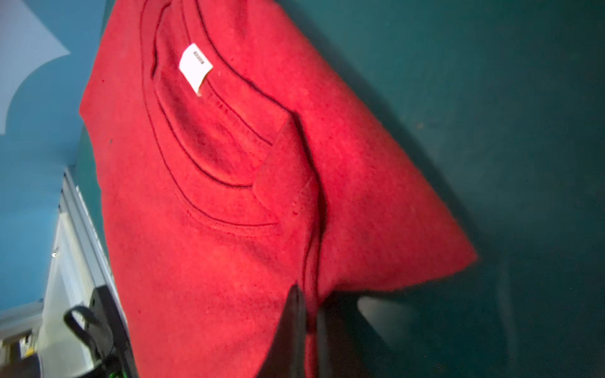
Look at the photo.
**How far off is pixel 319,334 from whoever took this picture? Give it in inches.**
2.6 inches

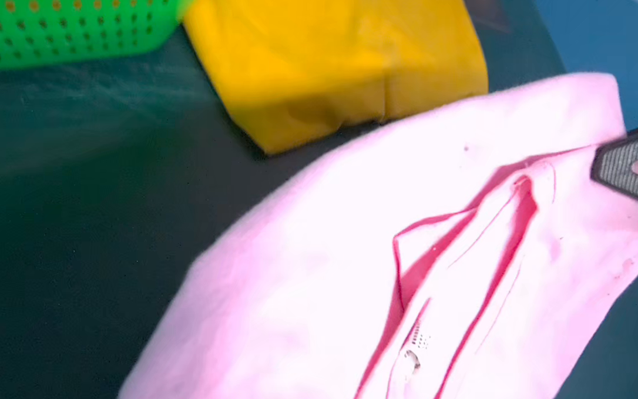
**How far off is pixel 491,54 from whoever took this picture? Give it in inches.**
16.8 inches

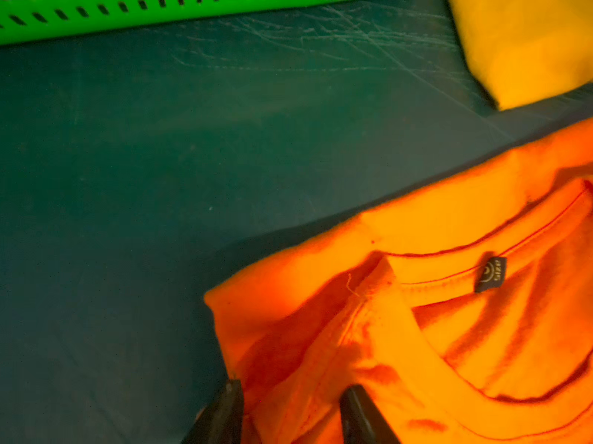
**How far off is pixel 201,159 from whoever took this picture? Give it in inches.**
4.6 inches

